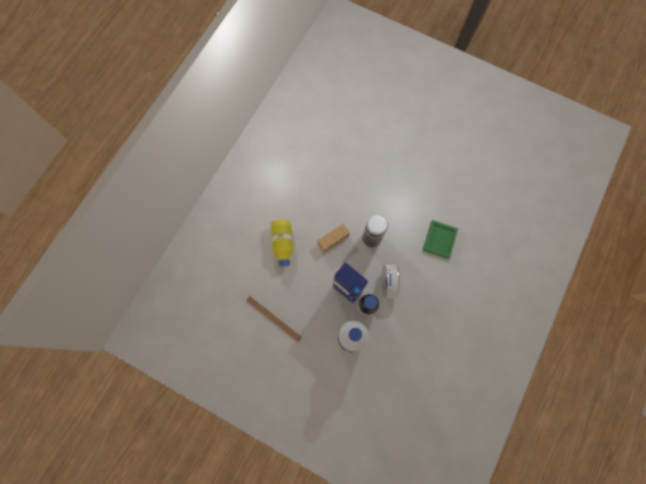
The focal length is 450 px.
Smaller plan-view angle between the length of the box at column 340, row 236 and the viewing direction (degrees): 54 degrees
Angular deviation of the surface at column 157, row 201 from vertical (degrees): 0 degrees
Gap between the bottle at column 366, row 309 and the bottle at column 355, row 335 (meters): 0.03 meters
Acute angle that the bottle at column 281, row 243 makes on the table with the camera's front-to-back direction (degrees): 8 degrees
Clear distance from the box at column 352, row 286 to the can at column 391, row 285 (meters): 0.05 meters
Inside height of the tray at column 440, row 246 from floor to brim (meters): 0.01 meters
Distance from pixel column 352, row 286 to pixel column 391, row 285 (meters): 0.14 meters
